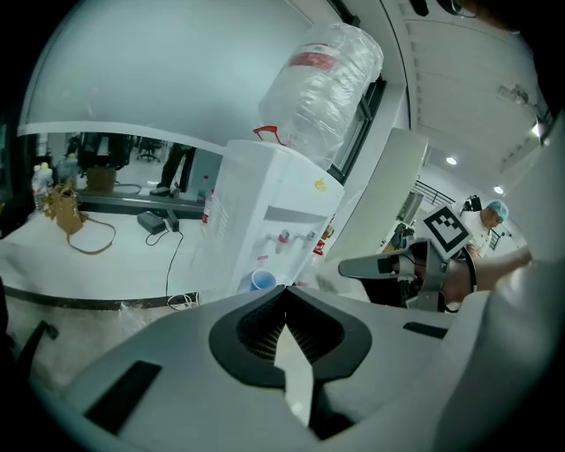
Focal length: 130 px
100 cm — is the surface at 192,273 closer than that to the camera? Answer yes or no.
Yes
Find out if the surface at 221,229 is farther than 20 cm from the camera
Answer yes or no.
Yes
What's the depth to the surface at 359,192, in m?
1.33 m
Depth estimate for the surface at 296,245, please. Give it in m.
0.44 m
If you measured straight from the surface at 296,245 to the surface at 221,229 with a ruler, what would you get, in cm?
24 cm
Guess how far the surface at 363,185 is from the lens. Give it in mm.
1325 mm
